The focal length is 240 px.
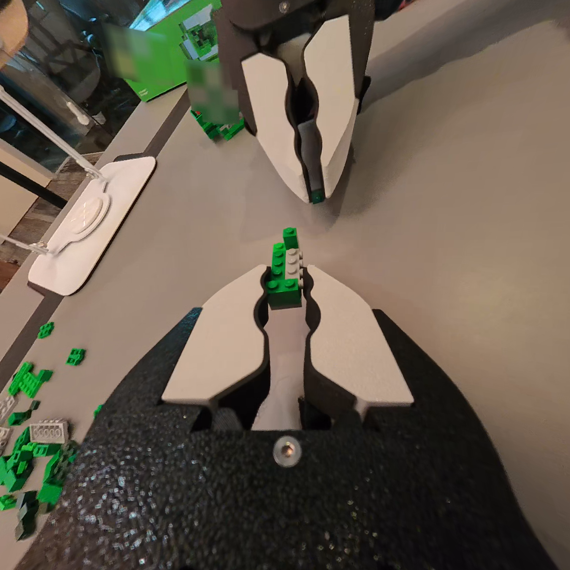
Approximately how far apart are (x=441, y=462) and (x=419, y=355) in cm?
3.0

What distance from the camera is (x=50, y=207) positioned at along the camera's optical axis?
2.424 meters

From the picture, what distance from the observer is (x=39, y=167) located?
2.662m

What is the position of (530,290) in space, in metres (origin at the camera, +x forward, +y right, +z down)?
(0.122, 0.126, 0.003)

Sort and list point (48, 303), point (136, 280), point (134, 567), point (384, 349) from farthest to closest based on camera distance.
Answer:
point (48, 303), point (136, 280), point (384, 349), point (134, 567)

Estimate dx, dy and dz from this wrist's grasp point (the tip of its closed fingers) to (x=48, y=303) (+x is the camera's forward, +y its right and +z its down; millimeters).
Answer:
(167, -308, 34)

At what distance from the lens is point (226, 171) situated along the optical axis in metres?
0.273

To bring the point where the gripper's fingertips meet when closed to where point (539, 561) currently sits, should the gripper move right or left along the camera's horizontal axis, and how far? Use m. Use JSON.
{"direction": "right", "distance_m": 0.042}

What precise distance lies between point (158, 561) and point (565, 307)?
0.574 feet

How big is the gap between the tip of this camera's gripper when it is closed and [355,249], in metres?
0.059

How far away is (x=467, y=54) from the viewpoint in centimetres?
20.0

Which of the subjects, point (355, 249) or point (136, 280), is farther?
point (136, 280)

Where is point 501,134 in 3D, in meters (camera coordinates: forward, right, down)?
(0.161, 0.146, -0.102)

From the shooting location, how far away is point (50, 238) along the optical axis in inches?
15.40

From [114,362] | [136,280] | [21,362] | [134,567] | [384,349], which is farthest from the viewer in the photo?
[21,362]

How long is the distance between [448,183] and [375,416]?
0.556 feet

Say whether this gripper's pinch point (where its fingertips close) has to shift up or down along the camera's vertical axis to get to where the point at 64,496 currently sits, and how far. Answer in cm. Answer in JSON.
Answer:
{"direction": "down", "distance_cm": 5.0}

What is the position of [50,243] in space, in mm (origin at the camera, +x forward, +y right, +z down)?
(374, -367, -64)

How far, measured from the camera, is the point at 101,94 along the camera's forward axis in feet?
7.294

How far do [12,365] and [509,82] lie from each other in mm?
557

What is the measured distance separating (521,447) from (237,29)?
0.861 ft

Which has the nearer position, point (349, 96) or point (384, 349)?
point (384, 349)

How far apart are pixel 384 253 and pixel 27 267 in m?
0.528

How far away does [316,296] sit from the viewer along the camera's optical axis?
3.98 inches

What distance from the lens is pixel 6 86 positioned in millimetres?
2482

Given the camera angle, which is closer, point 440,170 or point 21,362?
point 440,170

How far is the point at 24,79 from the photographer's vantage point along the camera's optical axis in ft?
8.080
